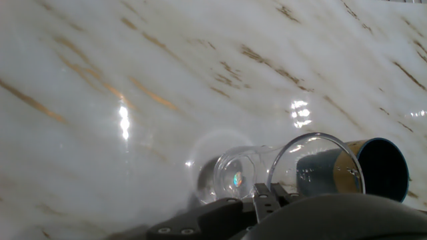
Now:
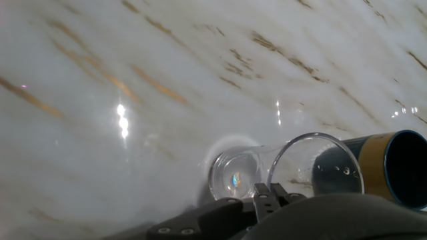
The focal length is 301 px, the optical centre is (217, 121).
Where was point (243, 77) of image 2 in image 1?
[232, 86]
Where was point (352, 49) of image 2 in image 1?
[338, 60]
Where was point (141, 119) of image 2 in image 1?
[137, 125]
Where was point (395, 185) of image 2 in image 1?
[371, 188]
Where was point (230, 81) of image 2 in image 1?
[220, 90]
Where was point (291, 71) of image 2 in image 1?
[278, 81]
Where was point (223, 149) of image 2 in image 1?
[211, 152]
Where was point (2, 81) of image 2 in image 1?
[14, 91]
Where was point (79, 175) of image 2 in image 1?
[80, 175]
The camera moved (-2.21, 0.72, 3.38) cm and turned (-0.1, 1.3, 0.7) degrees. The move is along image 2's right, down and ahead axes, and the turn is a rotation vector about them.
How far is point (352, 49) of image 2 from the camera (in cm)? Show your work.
Match in image 1: (338, 60)
Lens distortion: small
Corrected for the turn = (338, 60) rotated by (0.1, -1.3, -0.7) degrees = (329, 59)
Shift in x = 329 - 352 = -23 px
Pixels from centre = 329 - 217 = 112 px
Depth = (focal length * move right - pixels from centre * move ahead) / shift = (301 * (-2.21) - 112 * 3.38) / (-23) = (-665.21 - 378.56) / (-23) = -1043.77 / (-23) = 45.4 cm
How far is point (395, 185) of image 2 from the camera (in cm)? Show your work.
Match in image 1: (371, 188)
Lens distortion: small
Corrected for the turn = (371, 188) rotated by (0.1, -1.3, -0.7) degrees = (363, 185)
Shift in x = 363 - 395 = -32 px
Pixels from centre = 363 - 217 = 146 px
Depth = (focal length * move right - pixels from centre * move ahead) / shift = (301 * (-2.21) - 146 * 3.38) / (-32) = (-665.21 - 493.48) / (-32) = -1158.69 / (-32) = 36.2 cm
